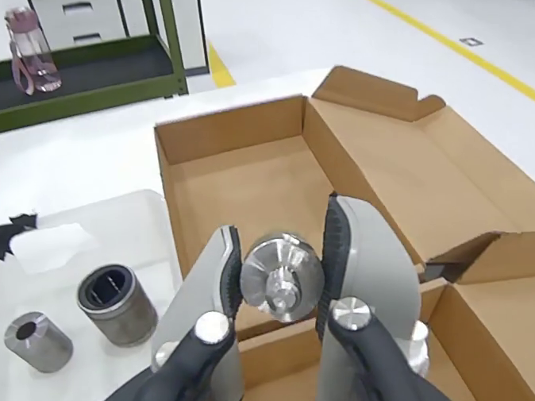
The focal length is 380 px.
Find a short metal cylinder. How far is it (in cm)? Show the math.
Position in the image: (40, 340)
Opposite edges: (14, 320), (63, 366)
Size in pixels = √((63 − 14)² + (366 − 320)²) = 67 px
Actual size ≈ 6.1 cm
Distance from the camera = focal length × actual size ÷ size in pixels = 380 × 6.1 ÷ 67 = 34.6 cm
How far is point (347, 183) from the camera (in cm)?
46.0
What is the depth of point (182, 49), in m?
1.94
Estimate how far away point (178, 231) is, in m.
0.42
